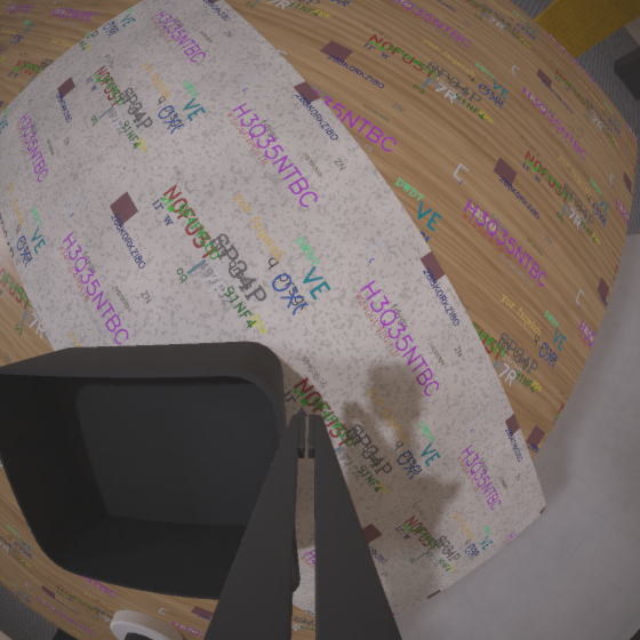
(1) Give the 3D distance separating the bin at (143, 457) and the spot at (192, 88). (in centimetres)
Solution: 27.8 cm
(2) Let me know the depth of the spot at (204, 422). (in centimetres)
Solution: 19.8 cm
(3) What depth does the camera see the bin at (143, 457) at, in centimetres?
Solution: 19.4 cm
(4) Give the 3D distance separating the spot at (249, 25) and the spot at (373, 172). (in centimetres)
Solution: 17.3 cm
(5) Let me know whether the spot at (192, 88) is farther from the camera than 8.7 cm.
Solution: yes
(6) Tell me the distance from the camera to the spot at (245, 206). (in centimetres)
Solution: 19.4 cm
